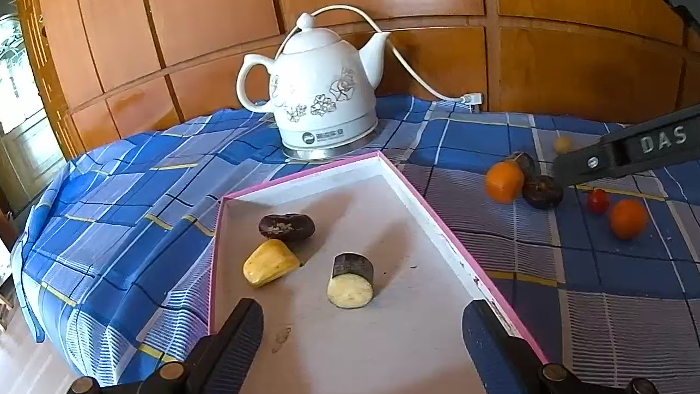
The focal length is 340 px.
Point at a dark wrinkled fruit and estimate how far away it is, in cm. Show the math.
Position in the image: (287, 228)
Edges: (259, 229), (315, 226)
Span in pixels = sqrt((315 - 259)^2 + (229 - 226)^2) = 56 px
True span: about 5.0 cm
Depth = focal length * true span / span in pixels = 340 * 5.0 / 56 = 30.4 cm
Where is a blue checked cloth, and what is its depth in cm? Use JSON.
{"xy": [111, 257], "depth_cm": 32.3}
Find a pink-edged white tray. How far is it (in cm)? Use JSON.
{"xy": [341, 392], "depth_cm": 18.7}
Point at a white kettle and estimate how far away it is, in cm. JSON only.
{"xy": [323, 83], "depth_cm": 40.2}
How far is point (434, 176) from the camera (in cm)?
37.0
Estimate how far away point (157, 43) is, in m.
0.659
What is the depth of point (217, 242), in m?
0.291
